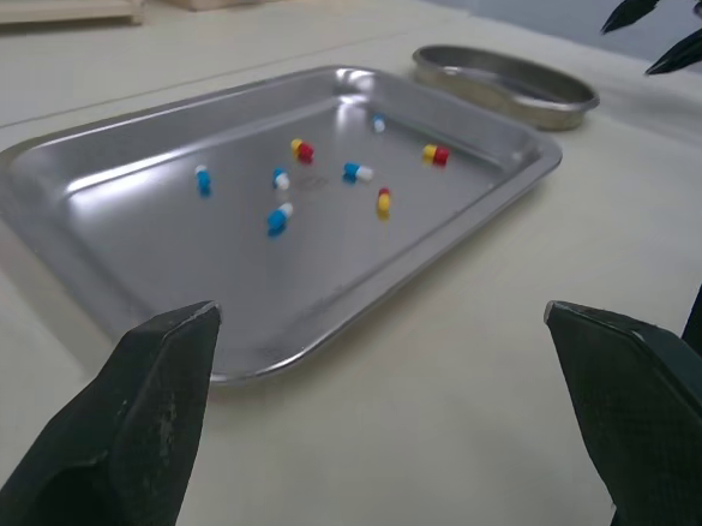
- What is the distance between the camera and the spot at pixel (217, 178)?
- 288 mm.
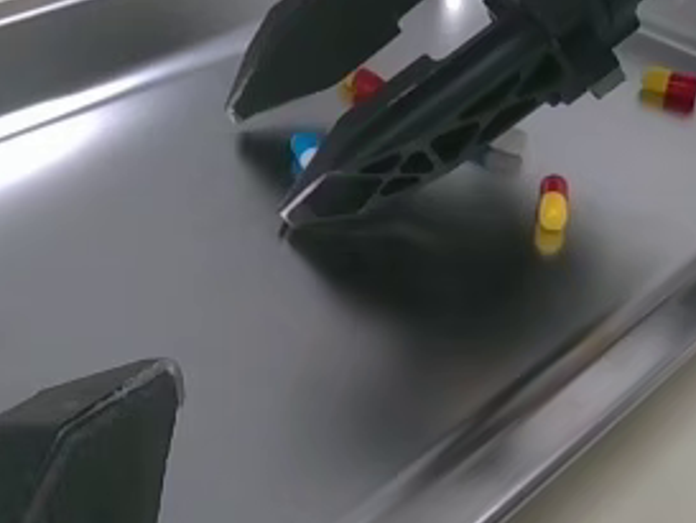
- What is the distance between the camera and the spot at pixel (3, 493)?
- 70 mm.
